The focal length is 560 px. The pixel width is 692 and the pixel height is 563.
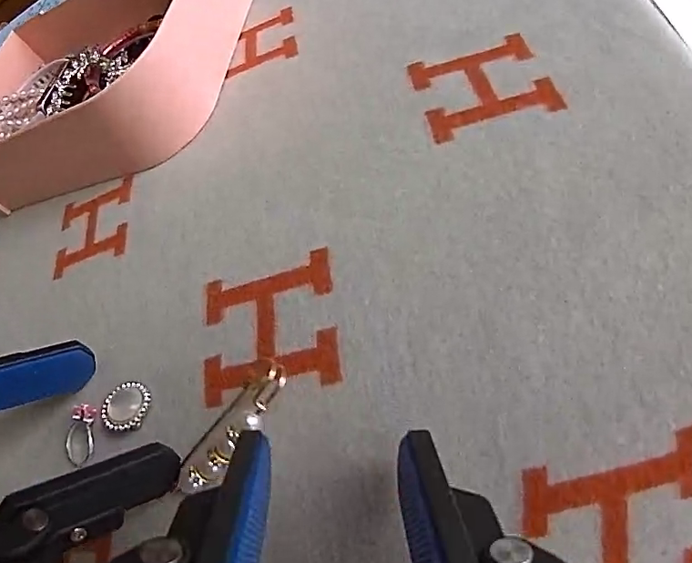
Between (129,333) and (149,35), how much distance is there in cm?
17.6

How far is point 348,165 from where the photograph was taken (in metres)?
0.19

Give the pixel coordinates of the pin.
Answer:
(231, 431)

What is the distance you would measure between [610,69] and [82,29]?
0.31m

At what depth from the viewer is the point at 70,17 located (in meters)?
0.30

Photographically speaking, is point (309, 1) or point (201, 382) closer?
point (201, 382)

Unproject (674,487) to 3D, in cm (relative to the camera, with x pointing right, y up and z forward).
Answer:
(7.7, -4.7, 10.7)

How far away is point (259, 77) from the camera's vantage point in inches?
9.20

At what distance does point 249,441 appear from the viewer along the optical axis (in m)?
0.12

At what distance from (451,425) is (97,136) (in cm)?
18.2

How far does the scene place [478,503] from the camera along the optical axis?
3.77 inches

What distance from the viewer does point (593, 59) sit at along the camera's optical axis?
6.69 inches

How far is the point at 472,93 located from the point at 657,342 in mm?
105

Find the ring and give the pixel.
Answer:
(81, 435)

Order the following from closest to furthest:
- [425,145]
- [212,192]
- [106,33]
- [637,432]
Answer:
[637,432] → [425,145] → [212,192] → [106,33]

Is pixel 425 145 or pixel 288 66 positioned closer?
pixel 425 145

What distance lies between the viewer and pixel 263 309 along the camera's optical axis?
0.17 metres

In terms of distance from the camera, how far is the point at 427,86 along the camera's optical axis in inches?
7.55

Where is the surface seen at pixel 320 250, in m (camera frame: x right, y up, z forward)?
(-0.008, 0.010, 0.176)
